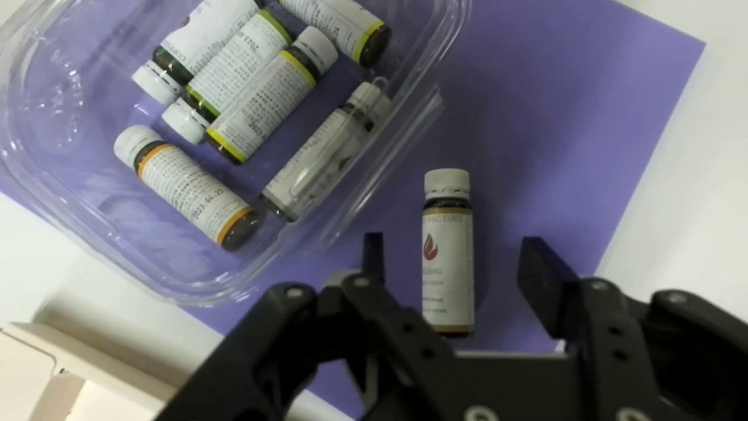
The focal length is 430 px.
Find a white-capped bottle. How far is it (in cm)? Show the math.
Location: (449, 269)
Edge pixels: (448, 168), (448, 335)
Apparent size = 335 - 168 = 167 px
Real size ~ 7.8 cm
Distance = focal length * real size / apparent size = 430 * 7.8 / 167 = 20.1 cm
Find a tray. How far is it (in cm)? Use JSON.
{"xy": [88, 375], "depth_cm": 19.7}
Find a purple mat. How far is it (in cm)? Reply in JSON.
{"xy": [561, 94], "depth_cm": 23.0}
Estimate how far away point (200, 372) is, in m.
0.088
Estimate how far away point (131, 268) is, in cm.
22.5
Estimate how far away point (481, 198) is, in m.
0.223
